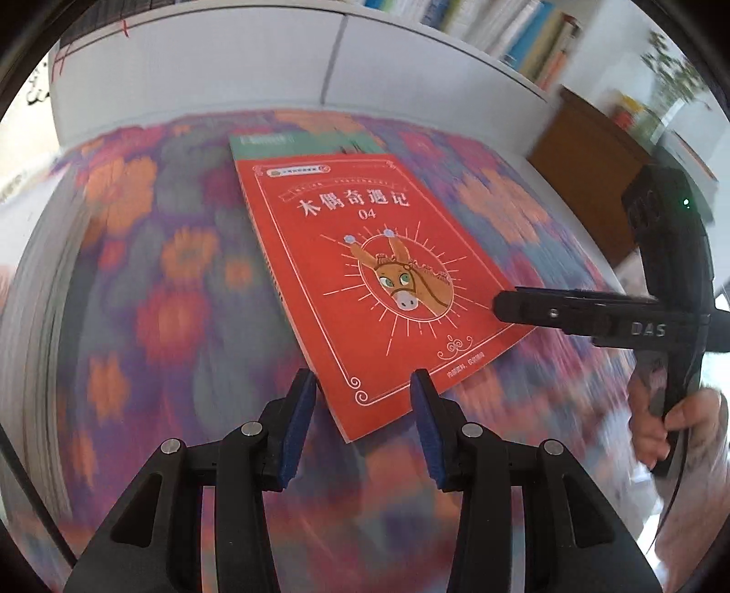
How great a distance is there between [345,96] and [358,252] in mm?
373

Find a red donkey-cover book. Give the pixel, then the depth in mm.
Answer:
[365, 273], 168 mm

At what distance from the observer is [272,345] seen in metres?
0.14

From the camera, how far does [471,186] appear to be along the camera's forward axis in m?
0.30

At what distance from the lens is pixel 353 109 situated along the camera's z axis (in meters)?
0.39

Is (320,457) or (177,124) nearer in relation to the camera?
(320,457)

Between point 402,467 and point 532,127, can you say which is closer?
point 402,467

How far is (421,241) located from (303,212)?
0.09m

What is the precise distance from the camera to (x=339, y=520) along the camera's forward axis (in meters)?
0.10

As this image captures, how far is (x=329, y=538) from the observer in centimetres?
9.2

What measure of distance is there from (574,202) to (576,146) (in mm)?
140

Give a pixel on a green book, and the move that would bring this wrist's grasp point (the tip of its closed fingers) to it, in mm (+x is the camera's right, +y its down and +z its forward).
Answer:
[300, 138], offset (-66, -214, 130)

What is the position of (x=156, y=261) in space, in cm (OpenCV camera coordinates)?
(-12.9, -2.7, 13.9)

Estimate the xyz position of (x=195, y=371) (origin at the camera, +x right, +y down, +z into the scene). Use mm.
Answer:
(-81, 33, 117)

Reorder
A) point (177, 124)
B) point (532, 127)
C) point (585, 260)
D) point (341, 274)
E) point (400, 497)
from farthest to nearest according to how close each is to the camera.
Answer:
point (532, 127), point (585, 260), point (177, 124), point (341, 274), point (400, 497)

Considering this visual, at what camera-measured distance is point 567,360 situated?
0.628 feet

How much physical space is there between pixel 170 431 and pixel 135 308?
2.83 inches

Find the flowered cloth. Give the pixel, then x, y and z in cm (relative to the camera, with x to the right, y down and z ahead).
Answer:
(151, 292), at (-12.1, -0.7, 12.8)

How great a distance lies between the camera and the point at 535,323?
138mm

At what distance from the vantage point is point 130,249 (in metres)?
0.14

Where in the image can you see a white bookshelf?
[219,63]
